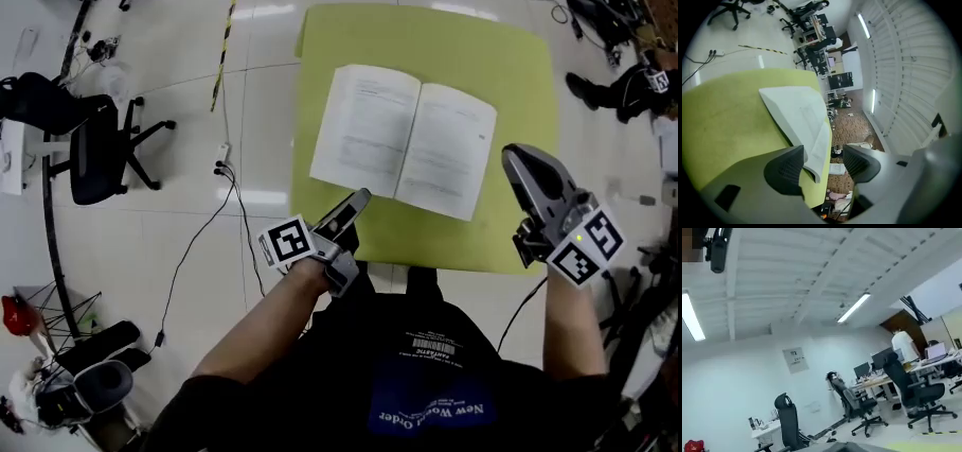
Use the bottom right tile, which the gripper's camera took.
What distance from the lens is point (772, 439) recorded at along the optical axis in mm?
2262

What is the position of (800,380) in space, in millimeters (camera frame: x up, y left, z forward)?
(-904, 491, 3353)

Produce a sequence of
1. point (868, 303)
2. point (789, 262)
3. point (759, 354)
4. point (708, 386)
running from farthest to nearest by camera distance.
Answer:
point (868, 303), point (759, 354), point (708, 386), point (789, 262)

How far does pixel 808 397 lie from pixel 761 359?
1.333m

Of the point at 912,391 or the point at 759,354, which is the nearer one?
the point at 912,391

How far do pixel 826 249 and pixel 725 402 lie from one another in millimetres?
3186

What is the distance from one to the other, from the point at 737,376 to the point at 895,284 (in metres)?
4.112

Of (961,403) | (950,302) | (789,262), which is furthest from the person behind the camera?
(950,302)

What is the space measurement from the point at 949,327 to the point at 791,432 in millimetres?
5505

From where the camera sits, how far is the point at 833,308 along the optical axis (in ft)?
13.505

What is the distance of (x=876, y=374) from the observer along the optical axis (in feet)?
9.960

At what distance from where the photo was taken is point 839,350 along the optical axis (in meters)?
4.240

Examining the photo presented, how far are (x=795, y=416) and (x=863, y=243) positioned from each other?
2.646m

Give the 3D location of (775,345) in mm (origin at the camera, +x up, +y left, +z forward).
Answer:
(-109, 1066, 3508)

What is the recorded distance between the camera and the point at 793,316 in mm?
3837

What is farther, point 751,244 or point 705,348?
point 705,348

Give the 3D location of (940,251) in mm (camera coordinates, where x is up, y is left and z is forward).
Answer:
(1946, -2300, 2462)

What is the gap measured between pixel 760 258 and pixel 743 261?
0.749ft

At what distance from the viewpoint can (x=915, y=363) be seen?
8.638 ft

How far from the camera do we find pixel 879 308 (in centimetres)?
419.1

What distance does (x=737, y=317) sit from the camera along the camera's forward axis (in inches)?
118.12

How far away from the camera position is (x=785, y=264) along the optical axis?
2275 mm

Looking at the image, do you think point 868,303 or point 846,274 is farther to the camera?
point 868,303
